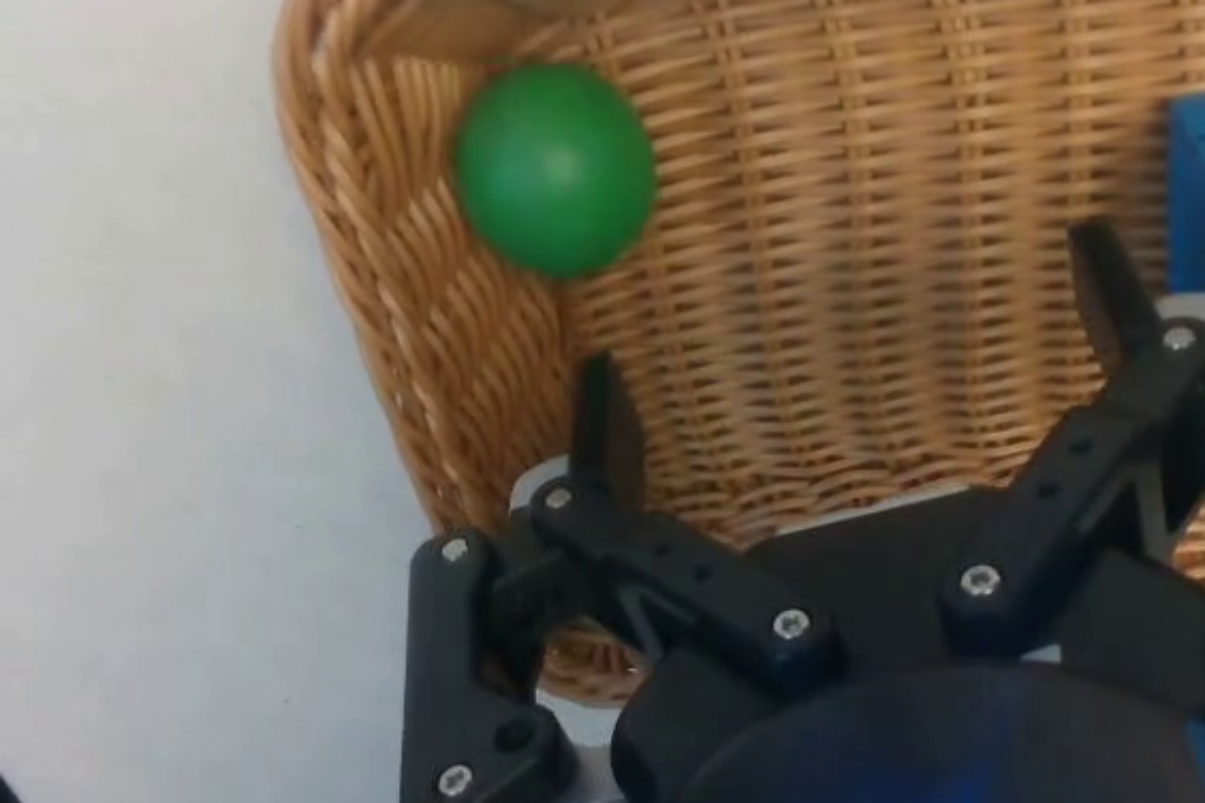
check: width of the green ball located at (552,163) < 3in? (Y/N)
Y
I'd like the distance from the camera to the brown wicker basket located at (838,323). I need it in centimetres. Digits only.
32.2
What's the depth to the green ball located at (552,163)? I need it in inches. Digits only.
10.7
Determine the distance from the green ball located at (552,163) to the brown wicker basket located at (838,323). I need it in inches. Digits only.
3.4
